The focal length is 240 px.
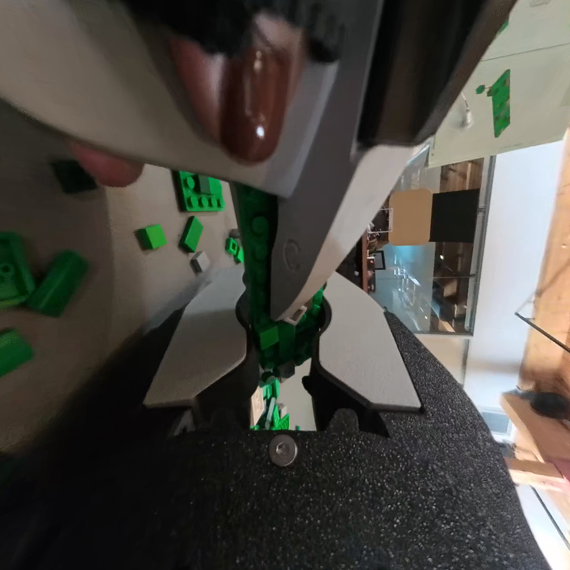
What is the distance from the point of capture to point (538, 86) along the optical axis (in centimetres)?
28.0

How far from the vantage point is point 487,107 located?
0.957 feet

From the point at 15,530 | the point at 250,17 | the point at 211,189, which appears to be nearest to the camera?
the point at 250,17

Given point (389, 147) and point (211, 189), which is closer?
point (389, 147)

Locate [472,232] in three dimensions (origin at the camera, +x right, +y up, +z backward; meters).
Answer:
(1.033, 0.287, -1.317)

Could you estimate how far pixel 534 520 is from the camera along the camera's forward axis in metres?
3.219

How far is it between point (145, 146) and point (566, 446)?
16.236ft

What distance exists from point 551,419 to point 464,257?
8.145 ft

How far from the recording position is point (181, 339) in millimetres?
80

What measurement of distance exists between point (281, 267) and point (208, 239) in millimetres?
75

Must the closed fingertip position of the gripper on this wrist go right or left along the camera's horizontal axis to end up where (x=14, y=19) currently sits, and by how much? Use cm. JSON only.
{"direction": "left", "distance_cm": 2.7}

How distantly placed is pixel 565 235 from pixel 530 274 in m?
0.553

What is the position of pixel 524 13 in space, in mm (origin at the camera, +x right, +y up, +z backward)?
(241, 273, -240)

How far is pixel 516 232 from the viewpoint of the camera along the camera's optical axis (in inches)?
121.99

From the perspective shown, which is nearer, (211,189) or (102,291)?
(102,291)

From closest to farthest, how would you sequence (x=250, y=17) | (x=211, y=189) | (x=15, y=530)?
(x=250, y=17) → (x=15, y=530) → (x=211, y=189)

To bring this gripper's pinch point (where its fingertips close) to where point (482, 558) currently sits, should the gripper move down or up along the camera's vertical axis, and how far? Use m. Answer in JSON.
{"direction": "down", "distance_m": 0.052}

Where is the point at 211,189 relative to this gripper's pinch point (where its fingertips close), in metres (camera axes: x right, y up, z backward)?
(-0.037, 0.038, 0.024)

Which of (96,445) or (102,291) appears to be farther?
(102,291)

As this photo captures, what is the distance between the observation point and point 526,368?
3.510 metres

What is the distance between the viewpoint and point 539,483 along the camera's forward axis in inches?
104.68

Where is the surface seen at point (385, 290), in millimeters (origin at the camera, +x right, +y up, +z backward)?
(1643, -85, -3910)

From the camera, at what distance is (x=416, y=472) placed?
46 mm

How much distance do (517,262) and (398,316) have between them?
1.654 metres

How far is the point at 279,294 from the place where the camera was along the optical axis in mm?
71

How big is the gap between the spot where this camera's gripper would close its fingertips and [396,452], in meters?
0.106

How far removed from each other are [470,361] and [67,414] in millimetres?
4907
